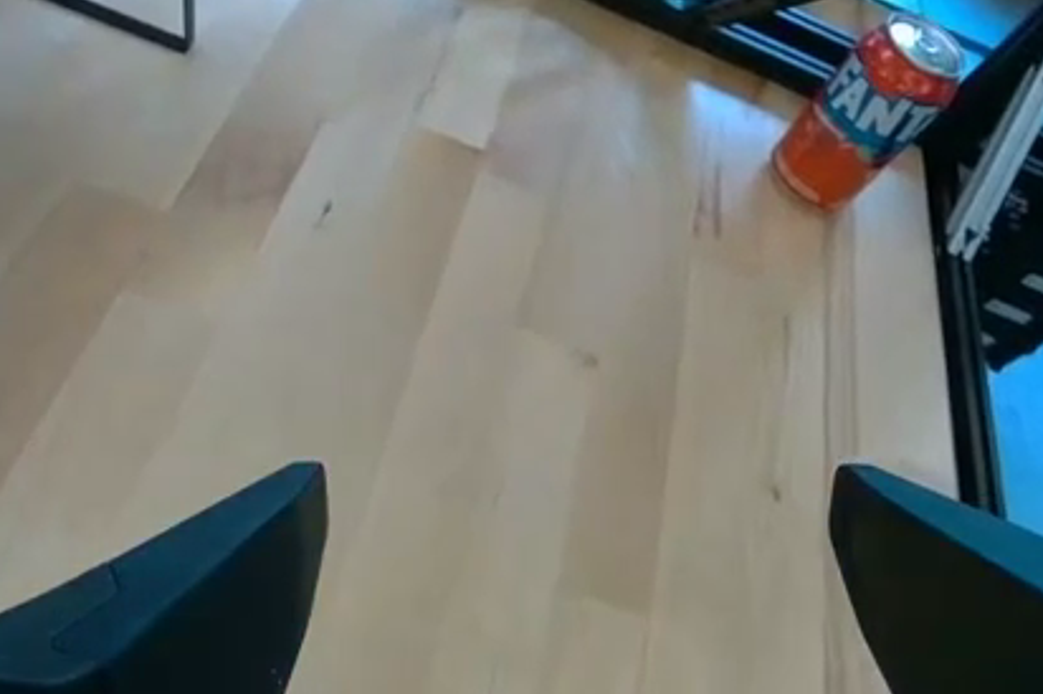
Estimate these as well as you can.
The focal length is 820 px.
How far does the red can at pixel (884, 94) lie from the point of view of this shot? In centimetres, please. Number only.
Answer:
49
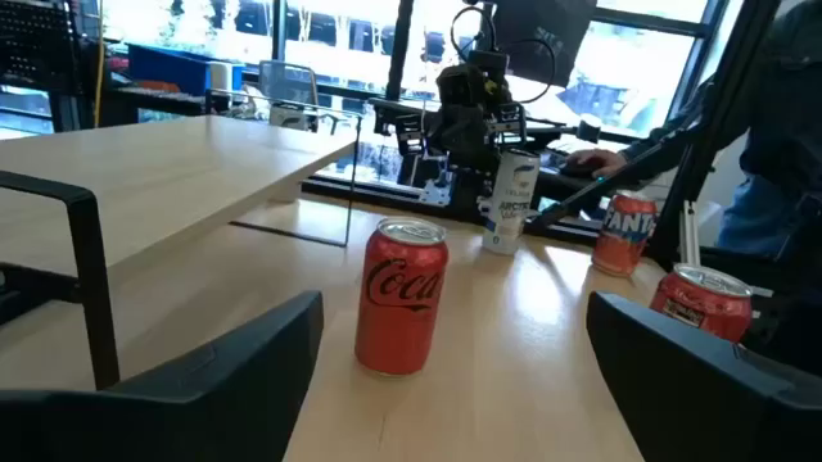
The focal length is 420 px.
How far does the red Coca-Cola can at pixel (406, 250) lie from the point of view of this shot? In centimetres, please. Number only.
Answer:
30
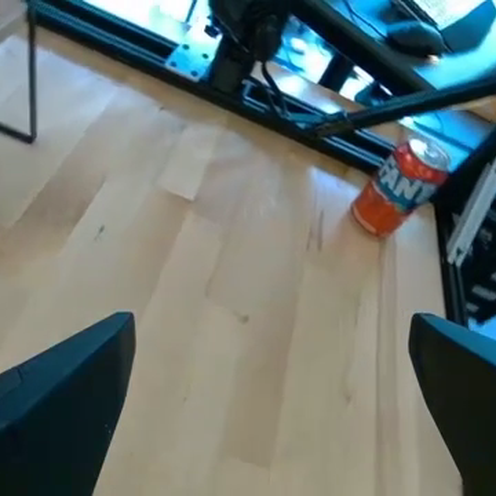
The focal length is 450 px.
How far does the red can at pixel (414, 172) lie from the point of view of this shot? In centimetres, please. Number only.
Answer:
49
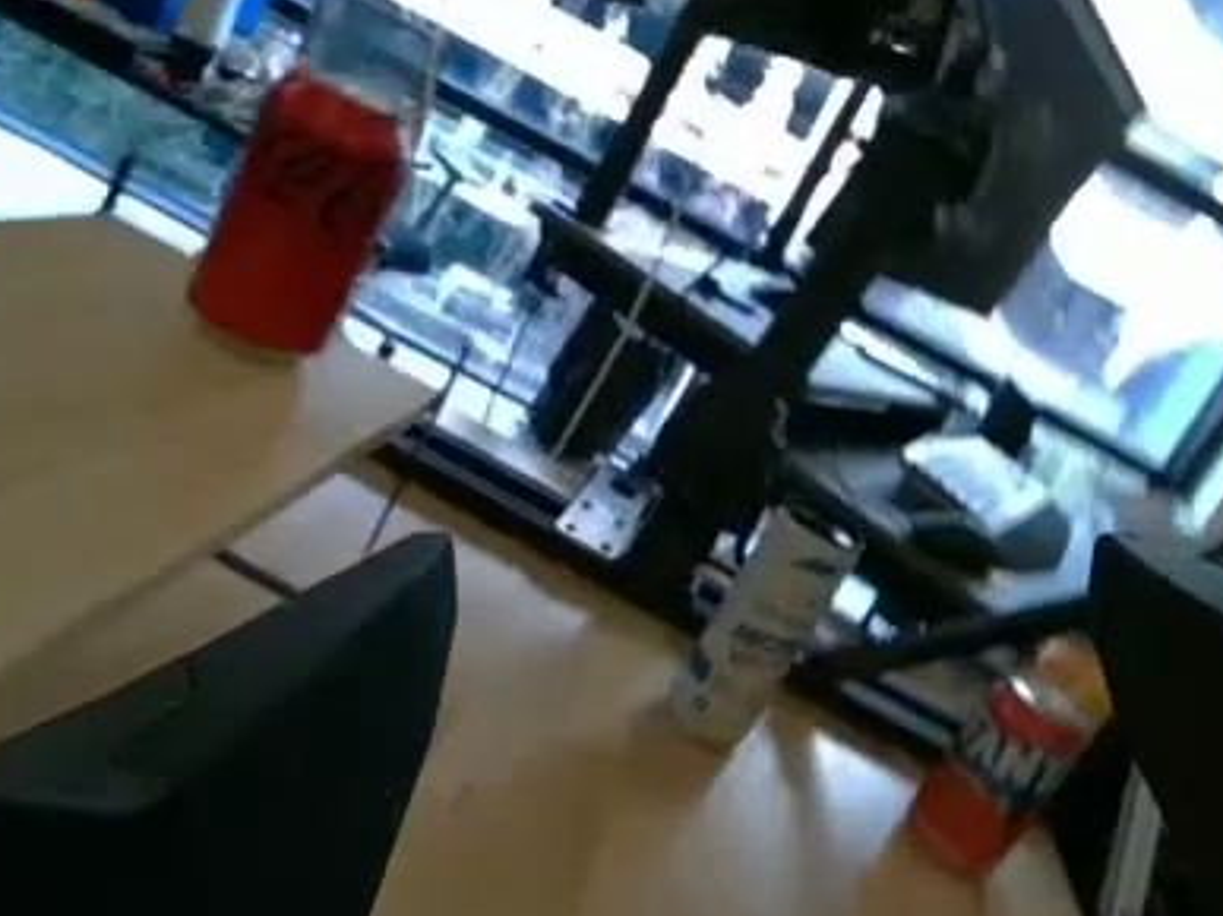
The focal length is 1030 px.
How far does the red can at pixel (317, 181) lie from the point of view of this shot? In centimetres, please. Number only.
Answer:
44
